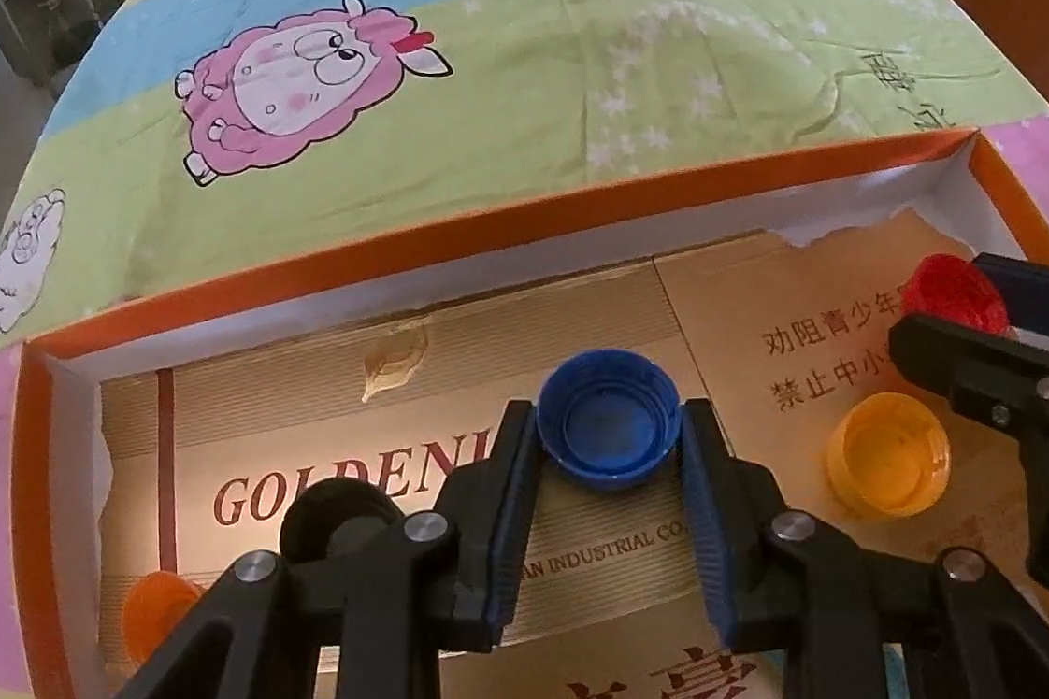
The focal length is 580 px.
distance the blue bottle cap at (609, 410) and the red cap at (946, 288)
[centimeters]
Roughly 9.3cm.
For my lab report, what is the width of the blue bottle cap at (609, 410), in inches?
Roughly 1.2in.
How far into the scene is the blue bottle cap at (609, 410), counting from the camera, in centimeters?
12.4cm from the camera.
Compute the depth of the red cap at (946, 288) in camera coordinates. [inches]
It's roughly 5.2in from the lens.
